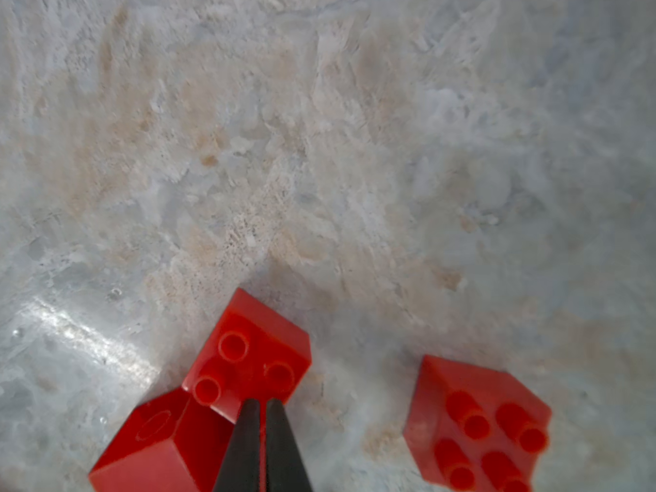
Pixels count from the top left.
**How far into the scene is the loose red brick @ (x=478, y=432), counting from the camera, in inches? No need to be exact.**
4 inches.

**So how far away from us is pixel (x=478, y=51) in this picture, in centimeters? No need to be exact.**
12 centimeters.

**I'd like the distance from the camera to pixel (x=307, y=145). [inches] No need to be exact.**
4 inches.

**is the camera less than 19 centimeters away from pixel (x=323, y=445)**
Yes.

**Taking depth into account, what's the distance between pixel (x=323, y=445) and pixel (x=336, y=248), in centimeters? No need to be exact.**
7 centimeters.

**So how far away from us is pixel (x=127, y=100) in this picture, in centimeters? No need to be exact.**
10 centimeters.

